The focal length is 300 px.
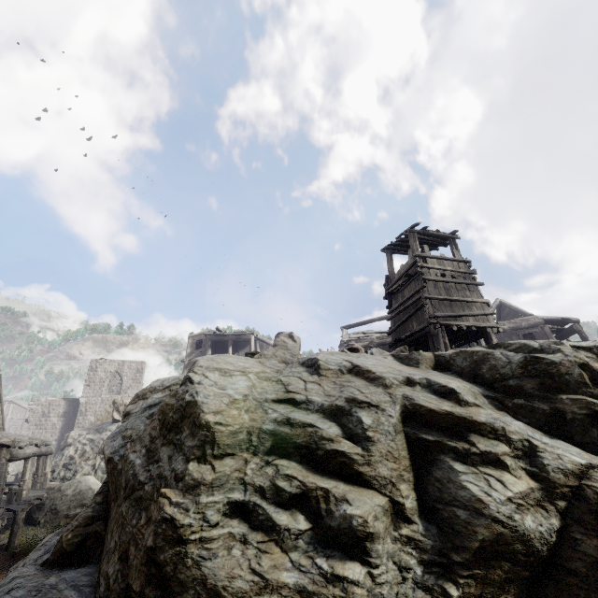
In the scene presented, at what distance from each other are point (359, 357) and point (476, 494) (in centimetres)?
279

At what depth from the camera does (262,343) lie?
1302 inches

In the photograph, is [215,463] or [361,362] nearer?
[215,463]

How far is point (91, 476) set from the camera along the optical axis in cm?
1994

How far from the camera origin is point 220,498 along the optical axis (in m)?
3.43

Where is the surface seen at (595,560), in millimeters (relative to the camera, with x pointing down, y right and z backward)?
(3064, 3480, -3508)

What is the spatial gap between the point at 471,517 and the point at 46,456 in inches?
1073

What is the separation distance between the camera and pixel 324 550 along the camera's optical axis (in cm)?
320

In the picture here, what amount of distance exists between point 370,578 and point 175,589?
1967 millimetres

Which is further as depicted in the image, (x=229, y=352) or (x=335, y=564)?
(x=229, y=352)

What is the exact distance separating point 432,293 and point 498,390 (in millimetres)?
9730

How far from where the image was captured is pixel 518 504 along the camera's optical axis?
345 centimetres

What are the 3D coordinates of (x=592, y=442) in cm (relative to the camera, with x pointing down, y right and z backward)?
(208, 427, -434)

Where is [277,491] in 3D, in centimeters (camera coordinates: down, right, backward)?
(229, -25, -355)

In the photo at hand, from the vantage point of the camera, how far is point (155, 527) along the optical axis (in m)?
3.20

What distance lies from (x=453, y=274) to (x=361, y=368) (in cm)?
1248

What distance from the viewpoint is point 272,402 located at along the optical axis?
450 centimetres

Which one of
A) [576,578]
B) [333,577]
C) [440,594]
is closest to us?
[333,577]

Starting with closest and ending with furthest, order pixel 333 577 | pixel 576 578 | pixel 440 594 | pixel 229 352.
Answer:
pixel 333 577
pixel 440 594
pixel 576 578
pixel 229 352

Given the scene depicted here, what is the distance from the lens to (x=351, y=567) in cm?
303

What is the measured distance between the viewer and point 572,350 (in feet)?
16.4

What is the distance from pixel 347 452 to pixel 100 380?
4137cm
